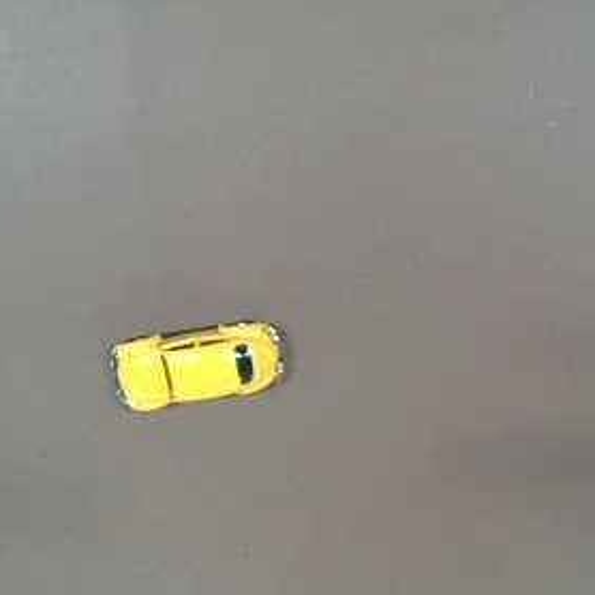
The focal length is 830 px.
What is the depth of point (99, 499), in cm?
58.0
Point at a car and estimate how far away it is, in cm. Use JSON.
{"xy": [197, 364], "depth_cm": 52.5}
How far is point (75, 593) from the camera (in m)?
0.59
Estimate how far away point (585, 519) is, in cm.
58.6
